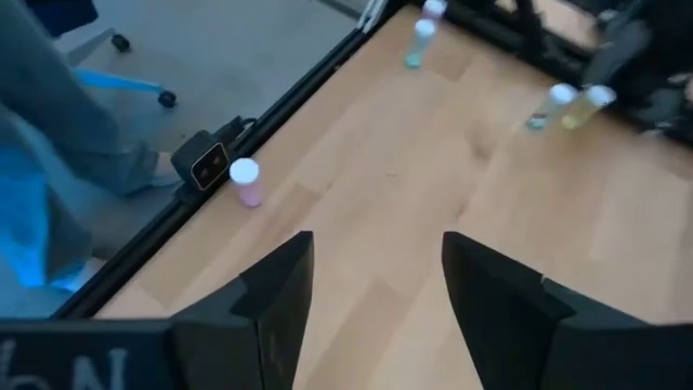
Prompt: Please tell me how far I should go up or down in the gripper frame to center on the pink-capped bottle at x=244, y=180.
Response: down by 1.8 inches

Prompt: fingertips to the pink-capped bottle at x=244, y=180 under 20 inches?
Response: yes

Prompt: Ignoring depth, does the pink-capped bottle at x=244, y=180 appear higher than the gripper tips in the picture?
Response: yes

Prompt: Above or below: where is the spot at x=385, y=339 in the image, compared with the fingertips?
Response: below

